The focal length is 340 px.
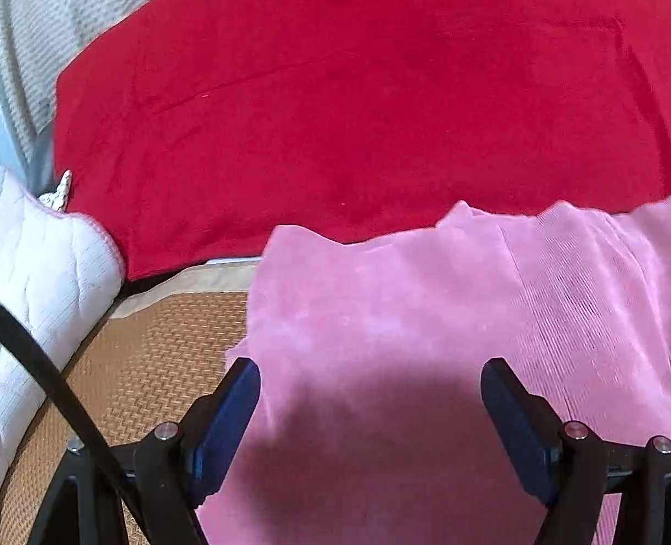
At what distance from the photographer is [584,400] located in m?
0.11

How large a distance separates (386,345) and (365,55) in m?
0.33

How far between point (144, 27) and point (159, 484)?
2.109ft

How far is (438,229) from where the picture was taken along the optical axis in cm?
23.4

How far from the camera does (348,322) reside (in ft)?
0.65

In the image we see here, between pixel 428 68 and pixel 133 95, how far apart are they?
0.44 m

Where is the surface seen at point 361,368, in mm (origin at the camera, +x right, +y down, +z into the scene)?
(13, 50, 168)

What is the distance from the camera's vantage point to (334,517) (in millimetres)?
114

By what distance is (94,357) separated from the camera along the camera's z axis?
1.011 feet

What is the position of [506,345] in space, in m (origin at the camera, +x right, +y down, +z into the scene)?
(0.086, 0.038, 0.150)

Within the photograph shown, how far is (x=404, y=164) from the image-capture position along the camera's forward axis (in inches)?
13.30

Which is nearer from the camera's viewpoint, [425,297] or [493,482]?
[493,482]

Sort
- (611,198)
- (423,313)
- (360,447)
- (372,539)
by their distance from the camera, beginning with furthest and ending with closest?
(611,198) → (423,313) → (360,447) → (372,539)

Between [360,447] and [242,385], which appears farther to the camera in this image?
[360,447]

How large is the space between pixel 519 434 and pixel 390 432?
7.2 centimetres

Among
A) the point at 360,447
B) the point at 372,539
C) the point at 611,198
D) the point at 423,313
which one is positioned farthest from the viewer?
the point at 611,198

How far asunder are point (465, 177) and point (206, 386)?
31.6 centimetres

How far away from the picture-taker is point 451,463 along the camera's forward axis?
11.7 centimetres

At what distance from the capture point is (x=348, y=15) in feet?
1.07

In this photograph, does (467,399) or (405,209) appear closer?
(467,399)

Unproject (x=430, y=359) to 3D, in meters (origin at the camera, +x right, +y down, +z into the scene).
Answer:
(0.047, 0.044, 0.160)

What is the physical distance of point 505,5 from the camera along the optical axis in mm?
283

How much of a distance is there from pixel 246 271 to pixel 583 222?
30.3 cm
